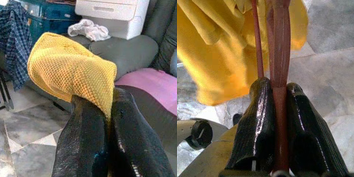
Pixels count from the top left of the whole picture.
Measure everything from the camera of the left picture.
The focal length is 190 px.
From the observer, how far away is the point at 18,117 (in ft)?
4.03

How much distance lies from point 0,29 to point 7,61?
0.13 m

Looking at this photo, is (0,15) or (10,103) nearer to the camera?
(0,15)

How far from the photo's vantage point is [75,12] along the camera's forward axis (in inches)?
46.20

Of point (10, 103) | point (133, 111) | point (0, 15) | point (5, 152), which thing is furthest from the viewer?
point (10, 103)

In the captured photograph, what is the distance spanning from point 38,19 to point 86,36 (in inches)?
14.02

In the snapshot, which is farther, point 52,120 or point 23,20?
point 52,120

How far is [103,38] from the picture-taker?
1.00 meters

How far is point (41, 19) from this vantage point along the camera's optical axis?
1153mm

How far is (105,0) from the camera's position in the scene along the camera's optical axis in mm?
1023

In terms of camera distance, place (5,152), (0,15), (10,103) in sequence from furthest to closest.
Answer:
1. (10,103)
2. (5,152)
3. (0,15)

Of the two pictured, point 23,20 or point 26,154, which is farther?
point 26,154

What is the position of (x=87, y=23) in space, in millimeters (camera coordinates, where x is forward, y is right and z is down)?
(1018, -6, -350)

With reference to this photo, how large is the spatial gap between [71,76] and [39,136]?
1.11m

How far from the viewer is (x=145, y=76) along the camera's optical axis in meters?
1.00

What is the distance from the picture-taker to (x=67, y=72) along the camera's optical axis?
8.1 cm

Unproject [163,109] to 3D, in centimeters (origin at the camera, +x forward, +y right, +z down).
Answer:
(82.9, 32.4, 9.0)

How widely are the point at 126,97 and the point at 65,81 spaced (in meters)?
0.03

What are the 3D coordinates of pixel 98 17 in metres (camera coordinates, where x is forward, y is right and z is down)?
(1.054, 0.057, -0.397)

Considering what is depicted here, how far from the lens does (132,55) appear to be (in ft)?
3.34

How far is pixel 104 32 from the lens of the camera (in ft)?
3.28

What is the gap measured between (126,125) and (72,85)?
0.03m

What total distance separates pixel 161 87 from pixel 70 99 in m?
0.91
